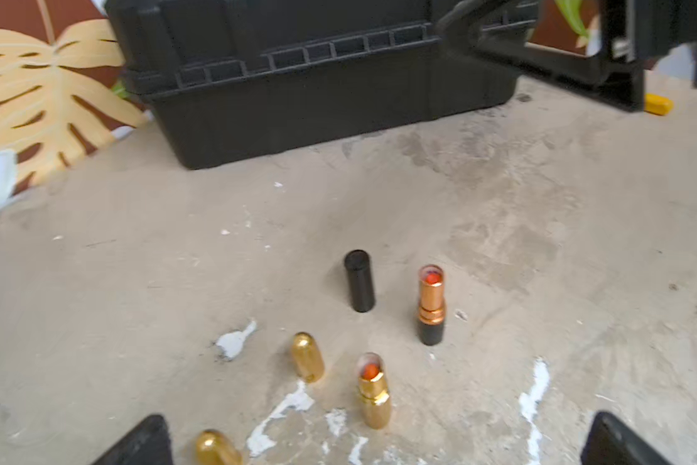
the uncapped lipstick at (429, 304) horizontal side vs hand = right
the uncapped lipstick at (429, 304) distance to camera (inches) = 10.8
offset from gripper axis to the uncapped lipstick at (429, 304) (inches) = 1.2 to the right, 3.7 down
